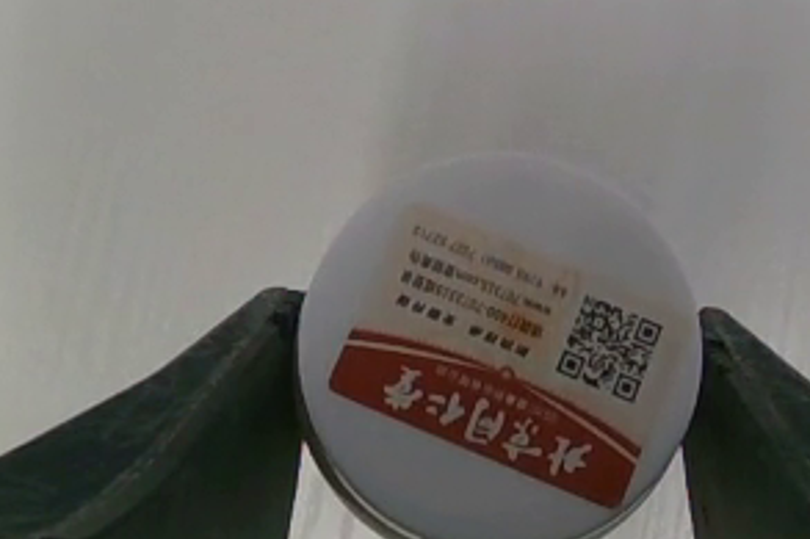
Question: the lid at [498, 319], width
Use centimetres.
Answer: 3.9 cm

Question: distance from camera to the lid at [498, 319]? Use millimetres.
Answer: 106 mm

